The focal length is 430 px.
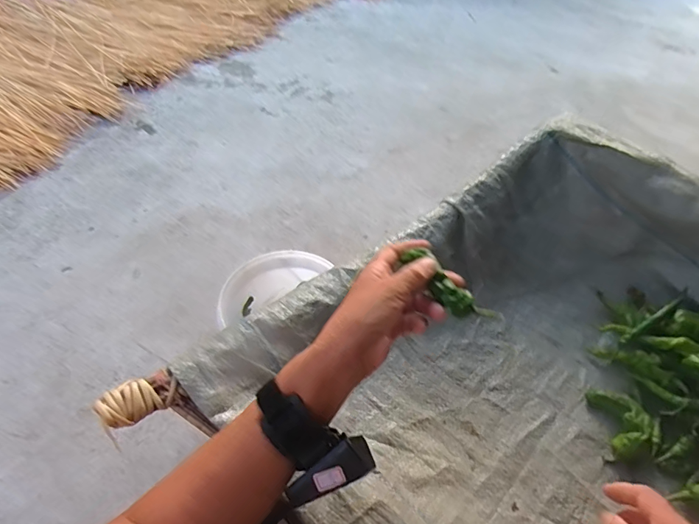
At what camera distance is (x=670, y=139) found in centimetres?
170.5

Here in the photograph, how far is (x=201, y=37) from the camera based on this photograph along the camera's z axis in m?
1.96

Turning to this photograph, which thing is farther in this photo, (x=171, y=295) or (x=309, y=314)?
(x=171, y=295)

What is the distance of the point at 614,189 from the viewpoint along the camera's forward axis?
1.874 ft

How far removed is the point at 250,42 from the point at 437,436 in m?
2.06

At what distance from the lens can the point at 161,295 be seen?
1078 mm

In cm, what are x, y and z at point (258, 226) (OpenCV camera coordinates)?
(-26.5, -10.5, 125.3)

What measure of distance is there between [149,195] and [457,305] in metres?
1.18

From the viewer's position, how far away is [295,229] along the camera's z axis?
129.0 cm

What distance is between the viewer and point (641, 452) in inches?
17.56

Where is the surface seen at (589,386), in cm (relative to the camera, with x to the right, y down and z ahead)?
(28.4, 14.7, 50.6)

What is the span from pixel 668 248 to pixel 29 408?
117.8 centimetres

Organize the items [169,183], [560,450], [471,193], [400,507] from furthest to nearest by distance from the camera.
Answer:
[169,183]
[471,193]
[560,450]
[400,507]

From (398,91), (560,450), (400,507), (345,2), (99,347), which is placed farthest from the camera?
(345,2)

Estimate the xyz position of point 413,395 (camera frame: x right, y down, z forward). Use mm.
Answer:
(73, 152, 487)

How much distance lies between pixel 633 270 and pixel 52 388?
1.11 m

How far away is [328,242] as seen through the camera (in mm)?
1335

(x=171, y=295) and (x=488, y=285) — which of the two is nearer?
(x=488, y=285)

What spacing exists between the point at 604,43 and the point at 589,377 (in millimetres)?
2288

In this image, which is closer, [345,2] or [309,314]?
[309,314]

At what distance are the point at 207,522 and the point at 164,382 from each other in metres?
0.13

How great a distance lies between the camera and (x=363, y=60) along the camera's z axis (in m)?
2.00

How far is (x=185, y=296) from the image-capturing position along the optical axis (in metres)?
1.09
